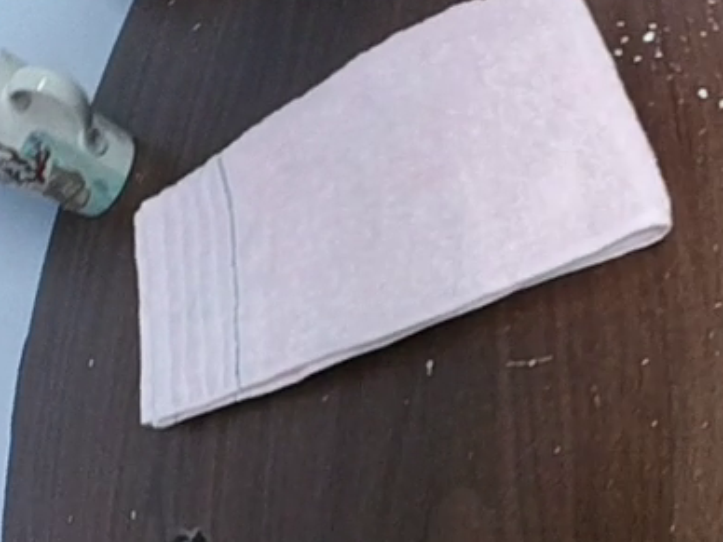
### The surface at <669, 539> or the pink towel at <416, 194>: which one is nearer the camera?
surface at <669, 539>

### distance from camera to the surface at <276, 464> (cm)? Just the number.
29

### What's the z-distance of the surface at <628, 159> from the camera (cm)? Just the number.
21

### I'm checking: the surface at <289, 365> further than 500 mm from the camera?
no

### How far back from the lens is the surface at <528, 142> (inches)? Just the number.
9

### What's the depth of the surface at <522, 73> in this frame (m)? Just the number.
0.25

